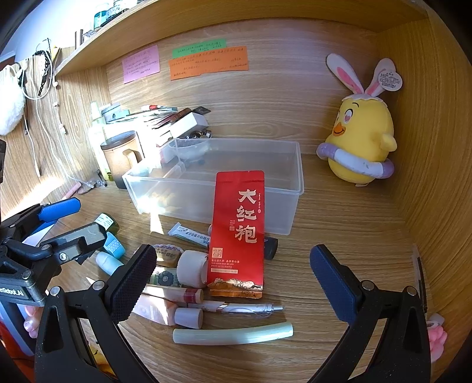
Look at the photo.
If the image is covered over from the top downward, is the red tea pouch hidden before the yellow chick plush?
no
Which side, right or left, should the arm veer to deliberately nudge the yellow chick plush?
right
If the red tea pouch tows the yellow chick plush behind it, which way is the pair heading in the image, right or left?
left
